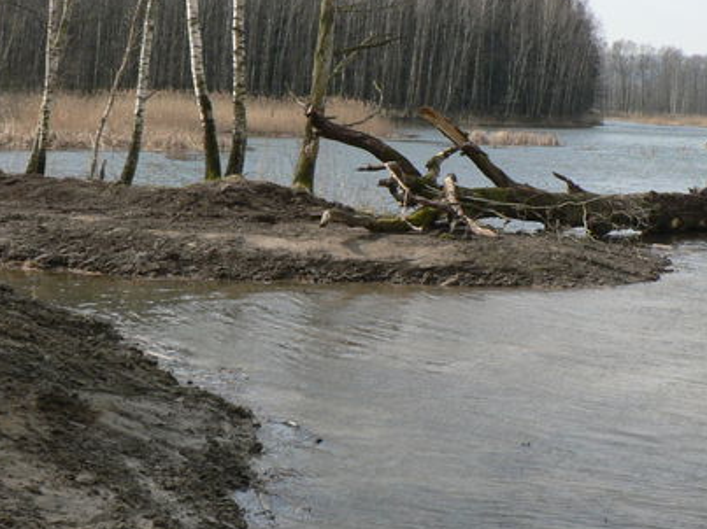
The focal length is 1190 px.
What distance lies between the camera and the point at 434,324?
33.2 ft

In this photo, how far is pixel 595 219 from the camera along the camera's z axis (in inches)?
660

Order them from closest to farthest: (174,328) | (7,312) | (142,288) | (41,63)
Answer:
(7,312) → (174,328) → (142,288) → (41,63)

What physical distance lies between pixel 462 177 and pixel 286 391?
20.4 meters

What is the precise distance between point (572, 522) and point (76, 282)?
22.8ft

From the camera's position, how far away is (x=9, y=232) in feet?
41.1

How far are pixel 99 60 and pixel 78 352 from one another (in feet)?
201

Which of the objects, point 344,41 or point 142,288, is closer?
point 142,288

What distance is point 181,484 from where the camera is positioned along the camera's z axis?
530 cm

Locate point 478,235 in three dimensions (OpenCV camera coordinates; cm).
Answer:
(146, -35, 1411)

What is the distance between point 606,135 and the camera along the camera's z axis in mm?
67235

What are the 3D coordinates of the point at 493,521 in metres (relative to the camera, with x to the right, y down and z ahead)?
(0.61, 1.13, 5.39)

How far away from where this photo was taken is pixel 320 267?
1230cm

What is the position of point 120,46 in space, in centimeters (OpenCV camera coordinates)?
(-1361, -1272, 6841)

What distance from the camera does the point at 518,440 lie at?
670 cm

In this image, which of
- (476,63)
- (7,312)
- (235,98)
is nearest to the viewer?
(7,312)

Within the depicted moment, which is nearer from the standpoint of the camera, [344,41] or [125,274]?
[125,274]

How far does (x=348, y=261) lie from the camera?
491 inches

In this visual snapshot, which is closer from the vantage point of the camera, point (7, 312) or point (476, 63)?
point (7, 312)

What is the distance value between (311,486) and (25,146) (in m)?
25.6

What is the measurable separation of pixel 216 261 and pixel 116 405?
601 cm

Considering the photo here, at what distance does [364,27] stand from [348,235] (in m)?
63.0

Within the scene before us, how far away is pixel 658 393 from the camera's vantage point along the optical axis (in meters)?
8.10
